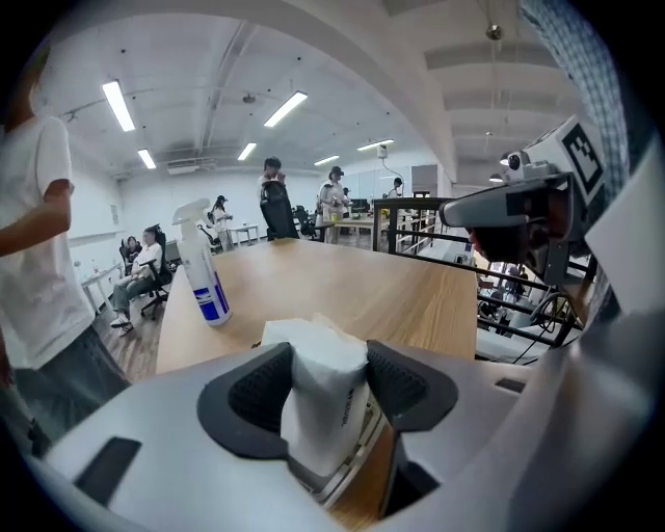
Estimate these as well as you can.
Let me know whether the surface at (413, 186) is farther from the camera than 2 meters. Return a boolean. True
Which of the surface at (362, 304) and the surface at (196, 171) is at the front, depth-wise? The surface at (362, 304) is nearer.
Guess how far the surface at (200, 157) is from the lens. The camera is 3.41 meters from the surface at (200, 157).
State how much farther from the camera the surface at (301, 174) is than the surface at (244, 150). It's 2.50 meters deeper.
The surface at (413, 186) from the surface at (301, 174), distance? Around 4.26 meters, point to point.
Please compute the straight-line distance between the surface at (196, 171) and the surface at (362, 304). They're about 6.26 meters apart.
